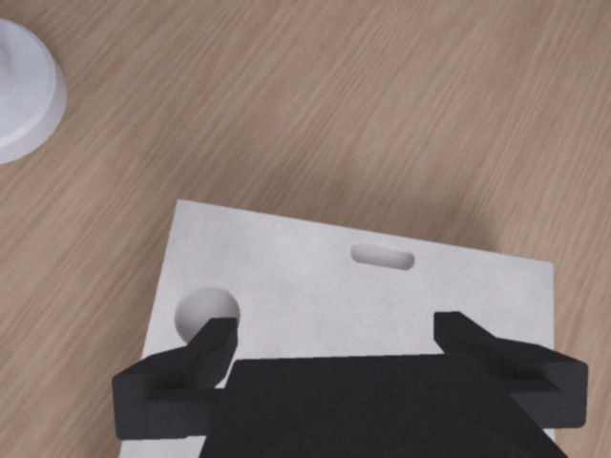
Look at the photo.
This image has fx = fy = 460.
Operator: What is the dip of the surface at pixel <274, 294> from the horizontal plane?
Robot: 0 deg.
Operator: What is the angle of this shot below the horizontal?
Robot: 74 deg.
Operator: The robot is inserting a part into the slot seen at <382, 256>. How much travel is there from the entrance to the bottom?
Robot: 0.5 cm.
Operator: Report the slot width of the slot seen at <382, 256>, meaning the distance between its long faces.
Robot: 1.1 cm.
